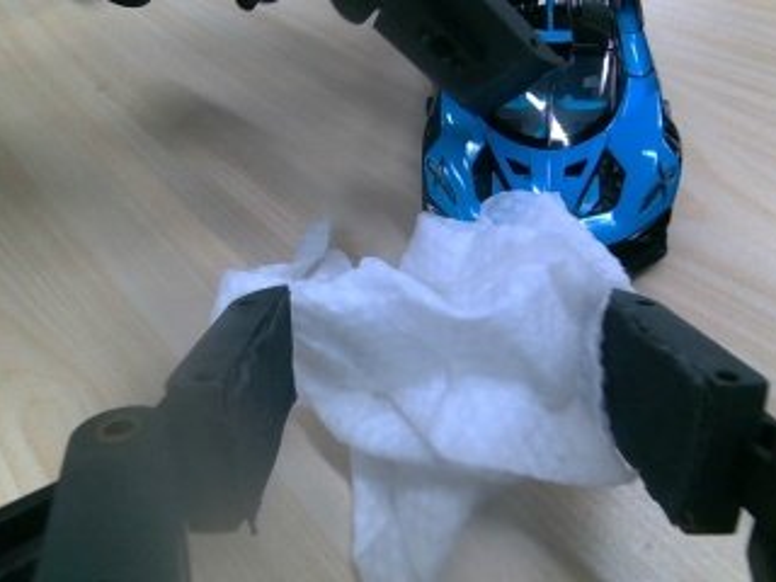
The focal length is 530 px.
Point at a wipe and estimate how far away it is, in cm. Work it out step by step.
Location: (447, 369)
Edge pixels: (328, 427), (623, 276)
Size in pixels = sqrt((623 - 328)**2 + (427 - 276)**2) = 331 px
True size ~ 6.0 cm
Distance = focal length * true size / size in pixels = 530 * 6.0 / 331 = 9.6 cm
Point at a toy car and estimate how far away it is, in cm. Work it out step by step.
Location: (580, 139)
Edge pixels: (432, 98), (680, 145)
Size in pixels = sqrt((680 - 432)**2 + (145 - 98)**2) = 252 px
True size ~ 6.6 cm
Distance = focal length * true size / size in pixels = 530 * 6.6 / 252 = 13.9 cm
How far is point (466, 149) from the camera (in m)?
0.14
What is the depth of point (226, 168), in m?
0.18
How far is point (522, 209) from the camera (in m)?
0.10
